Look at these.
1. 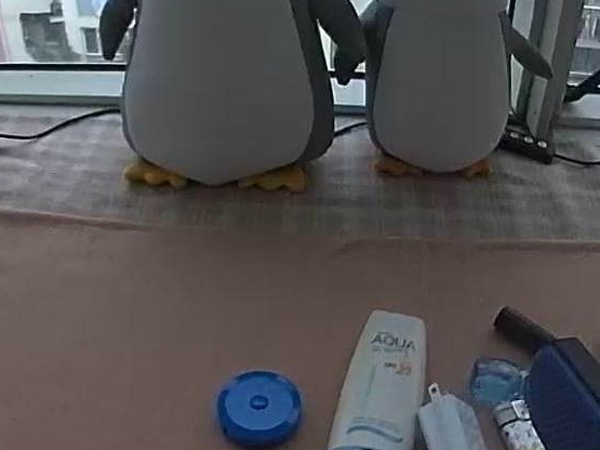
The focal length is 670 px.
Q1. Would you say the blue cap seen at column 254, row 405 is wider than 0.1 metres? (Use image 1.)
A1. no

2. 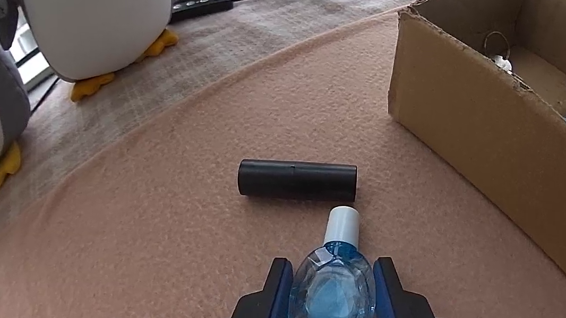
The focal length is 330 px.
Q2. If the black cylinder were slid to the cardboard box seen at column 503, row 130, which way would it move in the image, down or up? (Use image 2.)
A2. up

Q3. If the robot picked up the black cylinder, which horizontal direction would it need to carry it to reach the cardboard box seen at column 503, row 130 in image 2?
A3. right

